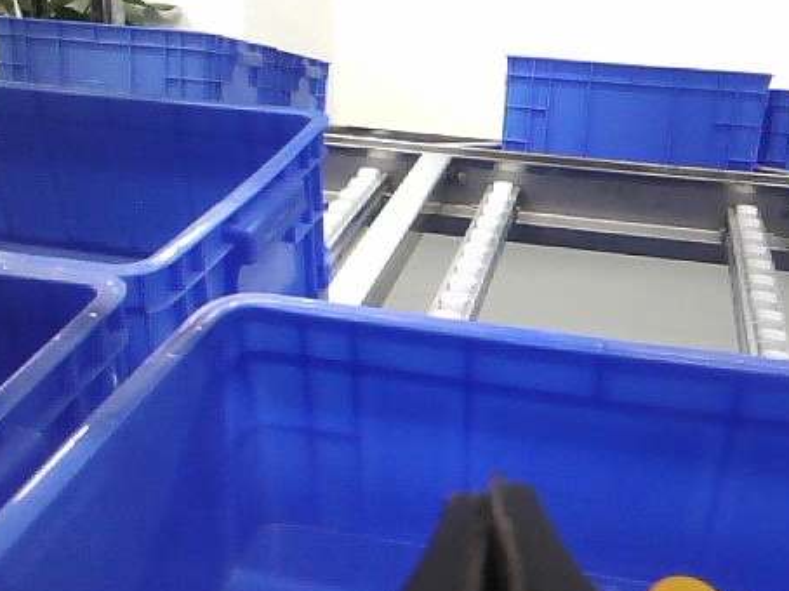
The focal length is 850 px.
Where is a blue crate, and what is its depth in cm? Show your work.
Position in the image: (609, 112)
Endpoints: (506, 104), (761, 122)
Size in the image = √((761 - 506)² + (122 - 104)²) = 256 px
Physical size ≈ 42.3 cm
Distance from the camera = focal length · physical size / size in the image = 850 · 42.3 / 256 = 140.4 cm
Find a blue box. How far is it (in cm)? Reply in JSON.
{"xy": [153, 61], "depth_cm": 154.5}
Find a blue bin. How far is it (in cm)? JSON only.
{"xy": [192, 200], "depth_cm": 81.7}
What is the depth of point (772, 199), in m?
1.066
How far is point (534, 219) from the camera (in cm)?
111.1
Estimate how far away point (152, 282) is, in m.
0.500
